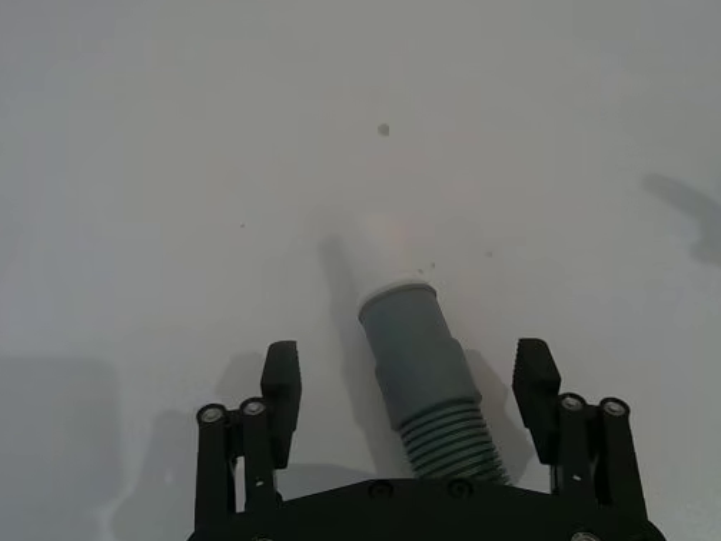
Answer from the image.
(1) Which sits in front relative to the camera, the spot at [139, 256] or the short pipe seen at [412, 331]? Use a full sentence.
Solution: Measured from the camera, the closer of the spot at [139, 256] and the short pipe seen at [412, 331] is the short pipe seen at [412, 331].
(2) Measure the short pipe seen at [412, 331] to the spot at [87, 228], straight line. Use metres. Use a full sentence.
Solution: The Euclidean distance from the short pipe seen at [412, 331] to the spot at [87, 228] measures 0.116 m.
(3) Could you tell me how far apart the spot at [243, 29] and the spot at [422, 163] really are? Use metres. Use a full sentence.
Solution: The distance from the spot at [243, 29] to the spot at [422, 163] is 0.098 m.
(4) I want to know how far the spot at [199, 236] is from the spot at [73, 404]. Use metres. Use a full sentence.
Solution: The spot at [73, 404] lies at a distance from the spot at [199, 236] of about 0.063 m.
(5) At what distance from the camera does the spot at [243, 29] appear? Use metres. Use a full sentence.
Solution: The spot at [243, 29] has a depth from the camera of 0.233 m.
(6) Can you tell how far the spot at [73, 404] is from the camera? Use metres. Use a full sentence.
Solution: The z-distance from the camera to the spot at [73, 404] is 0.165 m.
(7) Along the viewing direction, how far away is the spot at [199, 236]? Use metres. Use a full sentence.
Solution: Along the camera's viewing axis, the spot at [199, 236] is 0.190 m out.
